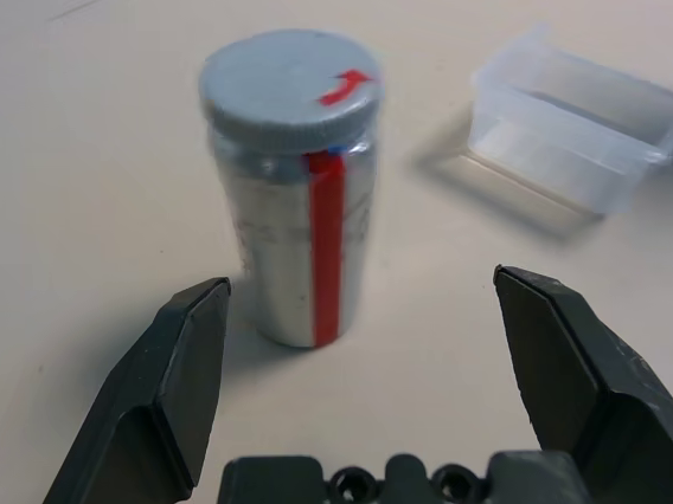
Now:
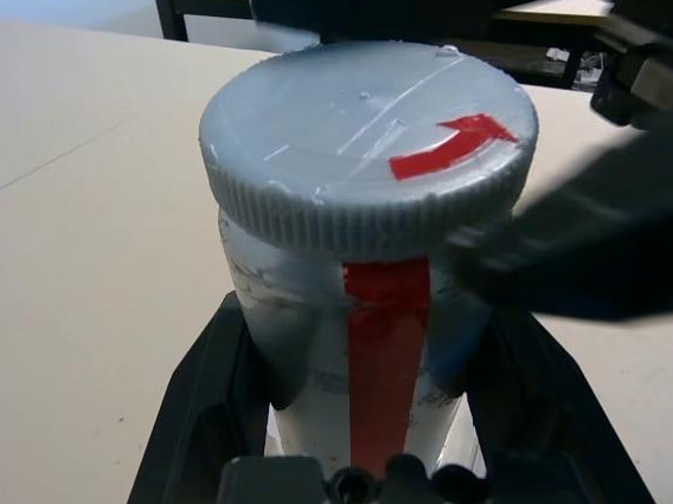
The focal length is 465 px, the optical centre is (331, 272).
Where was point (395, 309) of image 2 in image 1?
moved
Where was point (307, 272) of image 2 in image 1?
moved
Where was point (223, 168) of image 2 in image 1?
moved
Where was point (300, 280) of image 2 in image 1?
moved
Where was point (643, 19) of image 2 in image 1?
out of view
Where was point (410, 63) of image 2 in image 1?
moved
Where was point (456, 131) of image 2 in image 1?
moved
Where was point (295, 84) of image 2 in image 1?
moved
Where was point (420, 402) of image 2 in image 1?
on the gripper
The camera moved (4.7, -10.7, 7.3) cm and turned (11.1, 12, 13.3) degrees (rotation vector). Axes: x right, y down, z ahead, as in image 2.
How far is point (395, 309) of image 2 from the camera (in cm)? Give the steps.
In image 1: it moved, so can't triangulate
Estimated depth ≈ 7.1 cm
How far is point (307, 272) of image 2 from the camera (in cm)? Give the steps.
In image 1: it moved, so can't triangulate
Estimated depth ≈ 6.9 cm
